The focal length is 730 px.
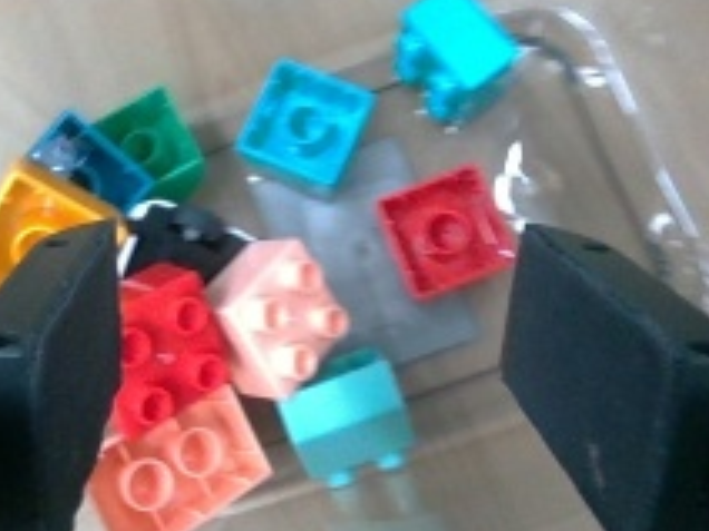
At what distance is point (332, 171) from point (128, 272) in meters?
0.068

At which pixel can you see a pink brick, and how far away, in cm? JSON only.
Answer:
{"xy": [279, 315], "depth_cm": 18.9}

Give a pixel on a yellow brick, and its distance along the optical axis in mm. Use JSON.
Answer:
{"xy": [18, 225], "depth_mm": 170}

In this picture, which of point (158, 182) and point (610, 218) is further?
point (610, 218)

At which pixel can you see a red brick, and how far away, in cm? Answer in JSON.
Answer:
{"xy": [443, 232], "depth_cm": 22.0}

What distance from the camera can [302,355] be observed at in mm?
192

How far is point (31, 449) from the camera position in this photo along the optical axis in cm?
6.7

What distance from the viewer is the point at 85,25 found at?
0.255m

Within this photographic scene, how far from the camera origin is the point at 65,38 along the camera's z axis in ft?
0.832

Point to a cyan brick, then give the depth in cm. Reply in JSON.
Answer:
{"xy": [306, 128], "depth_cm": 22.7}

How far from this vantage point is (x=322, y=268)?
0.781ft

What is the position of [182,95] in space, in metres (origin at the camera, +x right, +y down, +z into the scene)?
(-0.061, -0.060, 0.249)

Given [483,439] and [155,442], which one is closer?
[155,442]

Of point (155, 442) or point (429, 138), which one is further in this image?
point (429, 138)

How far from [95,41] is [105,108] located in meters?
0.027

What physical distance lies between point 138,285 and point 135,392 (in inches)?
1.08

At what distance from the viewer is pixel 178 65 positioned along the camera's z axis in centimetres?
25.1

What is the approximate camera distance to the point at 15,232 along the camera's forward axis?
0.170m

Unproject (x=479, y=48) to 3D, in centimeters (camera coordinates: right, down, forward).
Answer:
(3.5, -6.2, 21.4)

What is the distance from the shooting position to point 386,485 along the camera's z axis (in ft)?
0.759

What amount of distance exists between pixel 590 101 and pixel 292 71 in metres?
0.099
